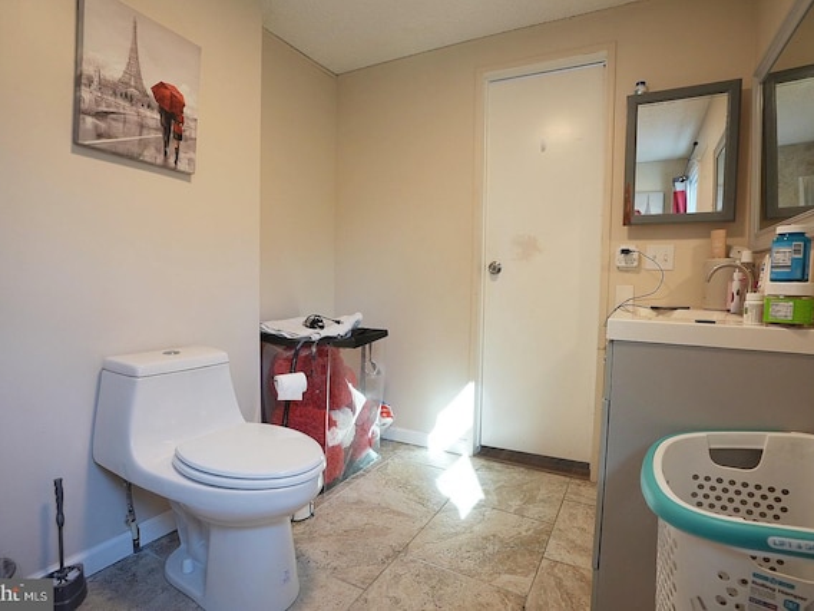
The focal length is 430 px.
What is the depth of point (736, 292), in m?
1.549
